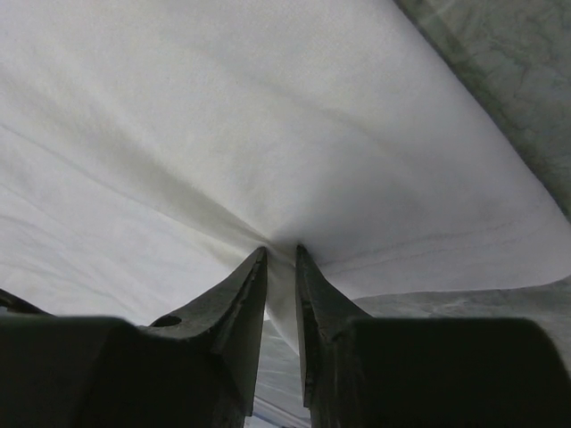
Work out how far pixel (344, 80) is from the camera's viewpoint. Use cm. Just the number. 9.1
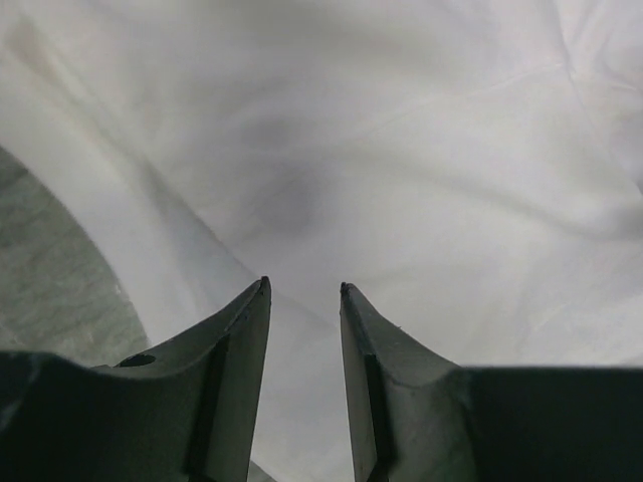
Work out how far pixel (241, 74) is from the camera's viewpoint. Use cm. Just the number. 16.5
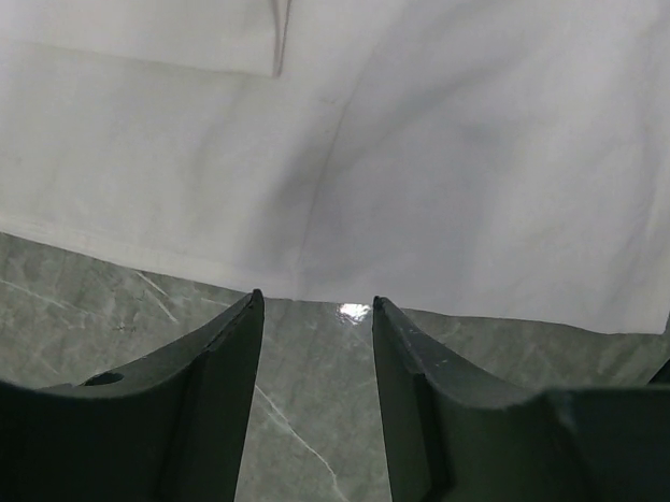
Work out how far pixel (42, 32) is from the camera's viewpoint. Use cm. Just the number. 18.3
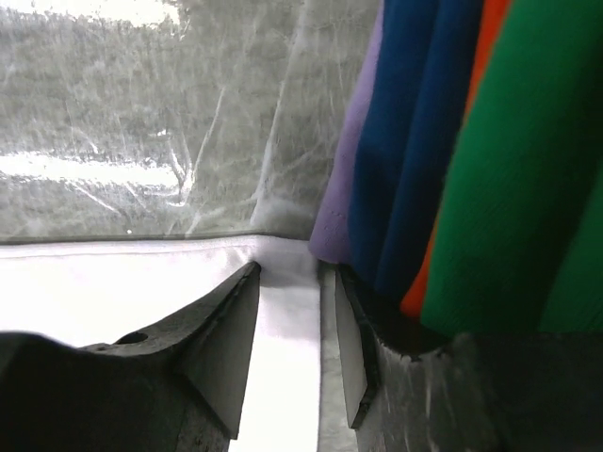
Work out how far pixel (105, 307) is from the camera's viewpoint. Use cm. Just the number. 15.8
